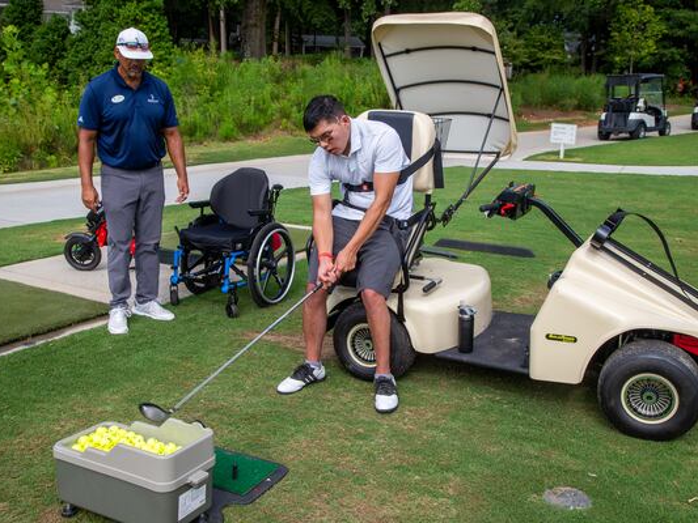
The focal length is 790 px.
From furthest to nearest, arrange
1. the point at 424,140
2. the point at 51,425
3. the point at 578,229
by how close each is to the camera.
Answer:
the point at 578,229 > the point at 424,140 > the point at 51,425

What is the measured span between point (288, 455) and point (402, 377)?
1.07 metres

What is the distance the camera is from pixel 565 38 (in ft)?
129

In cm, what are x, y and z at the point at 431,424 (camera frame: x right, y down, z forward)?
(39, 77, 375)

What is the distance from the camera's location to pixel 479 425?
3.73 meters

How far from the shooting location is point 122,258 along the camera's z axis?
5.04 meters

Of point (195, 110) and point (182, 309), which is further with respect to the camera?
point (195, 110)

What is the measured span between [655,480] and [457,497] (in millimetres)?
848

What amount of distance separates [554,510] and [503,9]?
38811mm

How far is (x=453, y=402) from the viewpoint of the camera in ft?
13.1

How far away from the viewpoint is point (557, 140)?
15.4 metres

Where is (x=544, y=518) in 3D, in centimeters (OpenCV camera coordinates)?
(73, 96, 295)

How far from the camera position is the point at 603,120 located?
777 inches

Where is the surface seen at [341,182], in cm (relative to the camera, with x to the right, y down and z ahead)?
(-4, -43, 429)

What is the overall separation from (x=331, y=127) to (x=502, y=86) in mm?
1779

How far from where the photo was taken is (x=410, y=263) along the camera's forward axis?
4.35 metres

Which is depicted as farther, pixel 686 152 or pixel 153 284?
pixel 686 152

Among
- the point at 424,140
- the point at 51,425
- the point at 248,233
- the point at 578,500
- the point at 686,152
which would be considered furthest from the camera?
the point at 686,152

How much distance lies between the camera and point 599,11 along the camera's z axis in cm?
3724

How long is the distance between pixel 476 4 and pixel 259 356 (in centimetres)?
2298

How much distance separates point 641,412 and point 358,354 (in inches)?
57.7

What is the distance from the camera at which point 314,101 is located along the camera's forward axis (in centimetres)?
394

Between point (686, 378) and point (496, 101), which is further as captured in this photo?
point (496, 101)
